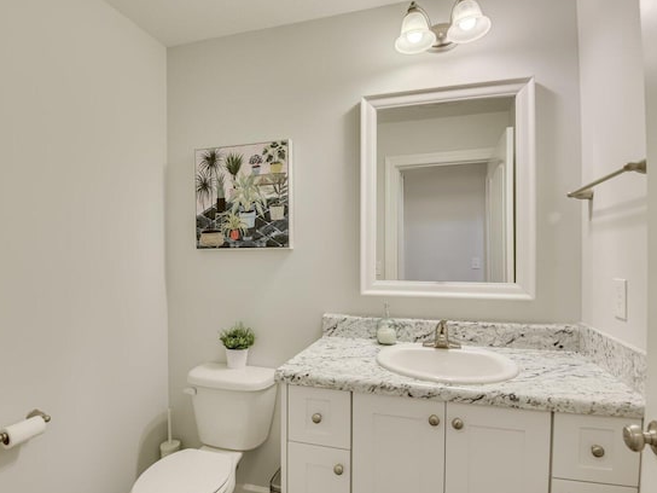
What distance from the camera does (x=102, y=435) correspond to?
4.94ft

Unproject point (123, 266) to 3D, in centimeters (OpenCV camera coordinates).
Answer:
(-94, 9, 163)

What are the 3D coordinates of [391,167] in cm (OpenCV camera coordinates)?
(28, -35, 162)

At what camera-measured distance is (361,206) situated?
1.62 m

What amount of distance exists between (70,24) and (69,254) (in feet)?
2.94

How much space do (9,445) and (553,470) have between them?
1.58m

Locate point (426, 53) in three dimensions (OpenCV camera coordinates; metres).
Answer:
(0.42, -0.83, 1.58)

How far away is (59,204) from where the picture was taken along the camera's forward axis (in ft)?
4.36

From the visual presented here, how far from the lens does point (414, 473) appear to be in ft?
3.55

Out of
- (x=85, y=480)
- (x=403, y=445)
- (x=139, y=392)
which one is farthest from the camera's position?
(x=139, y=392)

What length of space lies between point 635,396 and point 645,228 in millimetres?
454

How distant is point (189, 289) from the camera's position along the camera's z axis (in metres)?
1.88

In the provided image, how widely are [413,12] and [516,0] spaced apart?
1.46ft

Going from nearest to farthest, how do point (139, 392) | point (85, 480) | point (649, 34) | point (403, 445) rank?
point (649, 34)
point (403, 445)
point (85, 480)
point (139, 392)

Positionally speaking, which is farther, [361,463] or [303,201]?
[303,201]

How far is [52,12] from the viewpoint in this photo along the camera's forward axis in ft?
4.29

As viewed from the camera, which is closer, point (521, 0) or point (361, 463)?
point (361, 463)

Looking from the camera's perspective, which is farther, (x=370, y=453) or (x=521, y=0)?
(x=521, y=0)

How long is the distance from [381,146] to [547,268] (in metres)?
0.84

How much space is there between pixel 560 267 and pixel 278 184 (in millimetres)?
1235

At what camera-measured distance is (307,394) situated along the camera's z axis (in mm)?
1175

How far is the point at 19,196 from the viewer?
1.19 metres

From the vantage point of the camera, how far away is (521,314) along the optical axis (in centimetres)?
150
